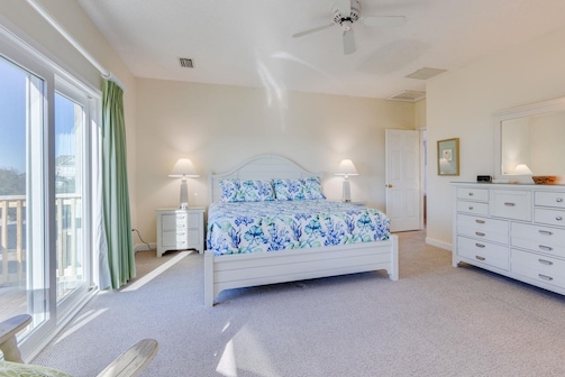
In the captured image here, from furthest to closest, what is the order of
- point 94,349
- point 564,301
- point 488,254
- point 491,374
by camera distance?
1. point 488,254
2. point 564,301
3. point 94,349
4. point 491,374

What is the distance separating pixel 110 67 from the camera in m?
3.33

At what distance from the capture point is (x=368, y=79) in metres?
4.36

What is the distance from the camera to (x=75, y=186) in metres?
2.86

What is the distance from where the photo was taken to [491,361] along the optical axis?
1.69 metres

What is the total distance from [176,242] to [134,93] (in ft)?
7.53

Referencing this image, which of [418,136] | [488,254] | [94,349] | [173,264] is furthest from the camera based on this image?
[418,136]

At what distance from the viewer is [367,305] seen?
8.12 feet

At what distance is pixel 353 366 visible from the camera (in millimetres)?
1714

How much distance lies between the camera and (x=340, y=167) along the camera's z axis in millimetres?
5072

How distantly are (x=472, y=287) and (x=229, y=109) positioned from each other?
4.07 m

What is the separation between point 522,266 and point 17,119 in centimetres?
422

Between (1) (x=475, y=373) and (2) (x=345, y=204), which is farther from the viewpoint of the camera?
(2) (x=345, y=204)

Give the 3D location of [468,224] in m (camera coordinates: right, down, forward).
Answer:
(2.15, 0.41, 3.22)

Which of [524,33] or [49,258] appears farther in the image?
[524,33]

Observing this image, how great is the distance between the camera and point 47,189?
2.17m

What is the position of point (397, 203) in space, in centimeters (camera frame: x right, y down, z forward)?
(222, 28, 546)

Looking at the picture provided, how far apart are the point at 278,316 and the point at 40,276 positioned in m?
1.71

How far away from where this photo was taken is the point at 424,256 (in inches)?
152

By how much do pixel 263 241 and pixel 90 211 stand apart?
174 cm

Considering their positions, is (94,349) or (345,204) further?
(345,204)

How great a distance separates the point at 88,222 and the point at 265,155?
2644 mm

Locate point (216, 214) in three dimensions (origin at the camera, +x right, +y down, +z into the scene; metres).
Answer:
(-0.69, 0.27, 3.16)
